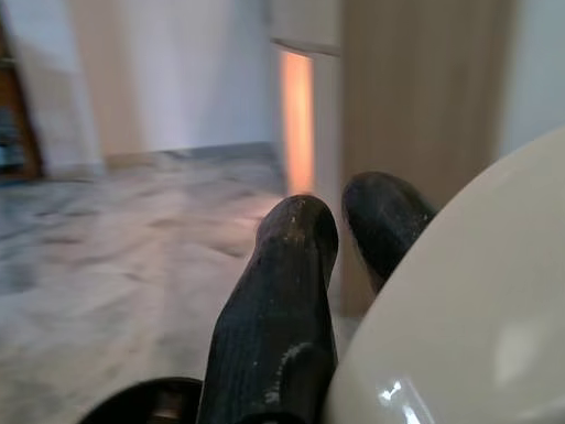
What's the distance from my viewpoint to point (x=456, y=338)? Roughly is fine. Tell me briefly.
Looks like 8 cm.

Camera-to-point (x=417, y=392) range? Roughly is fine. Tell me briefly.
7 cm.

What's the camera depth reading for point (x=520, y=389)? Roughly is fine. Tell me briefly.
6 cm.

